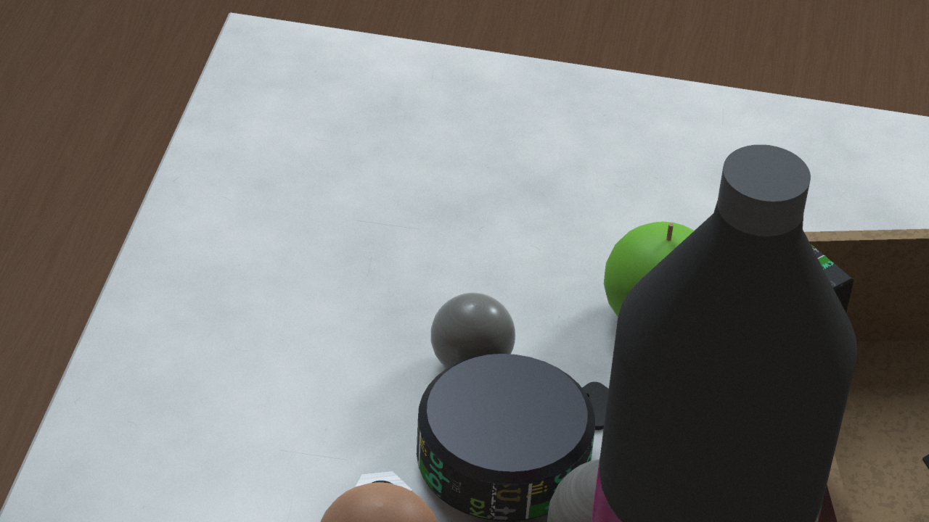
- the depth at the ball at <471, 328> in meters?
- Roughly 1.056 m.
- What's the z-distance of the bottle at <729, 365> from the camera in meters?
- The camera is 0.747 m from the bottle at <729, 365>.
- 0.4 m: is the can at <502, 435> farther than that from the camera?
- yes
